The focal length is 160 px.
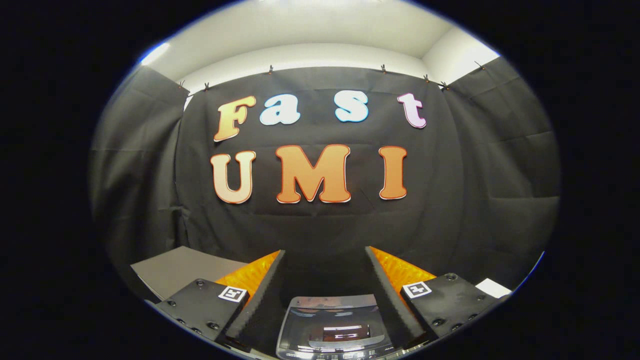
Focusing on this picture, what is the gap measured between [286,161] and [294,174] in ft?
0.288

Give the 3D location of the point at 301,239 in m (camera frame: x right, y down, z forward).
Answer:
(-0.118, 0.339, 0.777)

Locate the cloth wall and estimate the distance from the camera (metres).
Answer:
(325, 225), 0.778 metres

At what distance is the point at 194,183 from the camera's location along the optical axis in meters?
0.784

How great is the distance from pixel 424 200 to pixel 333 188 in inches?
20.55

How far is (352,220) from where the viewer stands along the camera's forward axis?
30.56 inches

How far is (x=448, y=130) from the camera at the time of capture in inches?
29.95

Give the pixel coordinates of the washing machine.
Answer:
(332,325)

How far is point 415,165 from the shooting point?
30.64 inches

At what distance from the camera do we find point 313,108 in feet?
2.619

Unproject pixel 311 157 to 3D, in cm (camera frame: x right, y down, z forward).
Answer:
(-6.3, -14.2, 78.9)

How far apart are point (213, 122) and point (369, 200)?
3.632 ft

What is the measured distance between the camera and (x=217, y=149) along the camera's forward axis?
2.619 feet

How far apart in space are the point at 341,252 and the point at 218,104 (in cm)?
133.2

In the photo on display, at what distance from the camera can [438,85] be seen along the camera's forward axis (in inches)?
29.81

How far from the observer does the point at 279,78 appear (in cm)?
80.8
